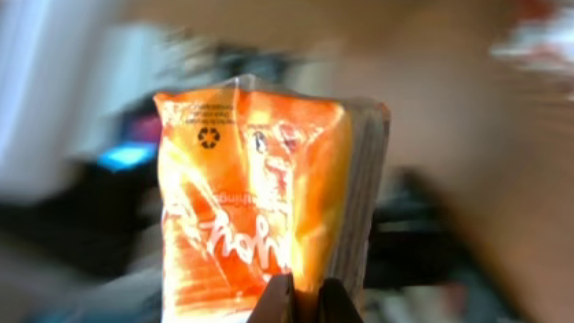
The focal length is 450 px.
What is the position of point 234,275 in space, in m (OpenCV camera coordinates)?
(-0.013, 0.028, 0.112)

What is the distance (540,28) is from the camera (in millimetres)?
381

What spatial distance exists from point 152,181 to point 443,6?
0.422 meters

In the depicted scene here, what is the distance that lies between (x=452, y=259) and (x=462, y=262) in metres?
0.014

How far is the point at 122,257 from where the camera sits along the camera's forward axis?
35.8 centimetres

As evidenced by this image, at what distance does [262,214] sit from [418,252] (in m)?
0.428

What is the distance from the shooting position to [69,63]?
0.285 metres

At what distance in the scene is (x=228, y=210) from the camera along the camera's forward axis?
11.2cm

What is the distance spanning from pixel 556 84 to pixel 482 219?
0.163 metres

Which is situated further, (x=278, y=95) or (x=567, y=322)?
(x=567, y=322)

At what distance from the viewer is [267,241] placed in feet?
0.359

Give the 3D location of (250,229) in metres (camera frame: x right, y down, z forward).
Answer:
(-0.009, 0.017, 0.111)

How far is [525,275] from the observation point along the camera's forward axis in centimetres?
42.5

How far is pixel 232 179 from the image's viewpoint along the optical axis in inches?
4.38

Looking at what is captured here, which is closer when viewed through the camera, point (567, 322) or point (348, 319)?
point (348, 319)

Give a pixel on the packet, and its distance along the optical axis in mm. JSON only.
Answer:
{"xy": [255, 214], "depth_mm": 111}

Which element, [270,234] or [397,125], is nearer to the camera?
[270,234]

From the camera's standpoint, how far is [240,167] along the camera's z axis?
0.110m
